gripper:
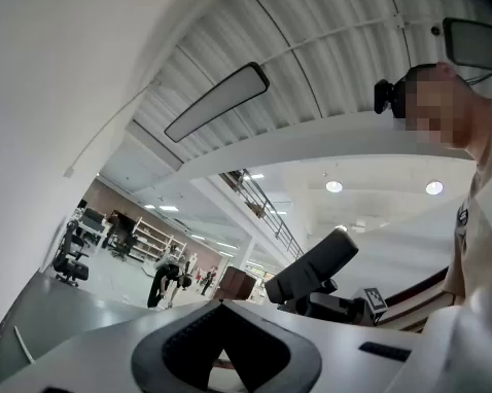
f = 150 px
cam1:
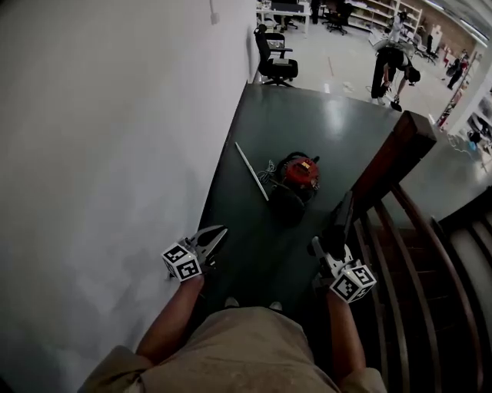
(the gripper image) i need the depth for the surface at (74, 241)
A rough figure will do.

Its depth is about 173 cm.

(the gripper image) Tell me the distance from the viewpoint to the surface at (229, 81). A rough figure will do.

I'd estimate 91 cm.

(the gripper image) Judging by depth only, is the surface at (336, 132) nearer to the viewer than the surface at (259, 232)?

yep

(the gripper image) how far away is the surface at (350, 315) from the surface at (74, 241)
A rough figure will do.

Around 367 cm.

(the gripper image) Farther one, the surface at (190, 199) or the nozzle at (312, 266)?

That would be the surface at (190, 199).

